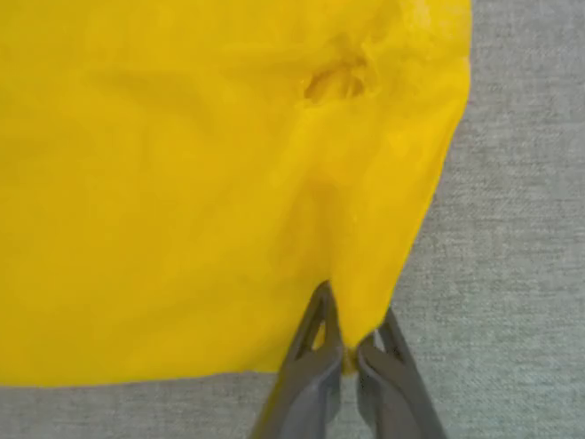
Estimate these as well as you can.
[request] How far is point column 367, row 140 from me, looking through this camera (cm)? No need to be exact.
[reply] That's 10 centimetres.
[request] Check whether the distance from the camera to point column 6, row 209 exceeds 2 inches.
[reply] Yes
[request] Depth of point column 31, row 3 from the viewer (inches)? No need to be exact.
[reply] Depth: 5 inches.
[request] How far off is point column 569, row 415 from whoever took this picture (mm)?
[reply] Looks like 93 millimetres.
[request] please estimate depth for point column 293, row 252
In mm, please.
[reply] Estimated at 102 millimetres.
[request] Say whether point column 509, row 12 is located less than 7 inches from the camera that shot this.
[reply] Yes
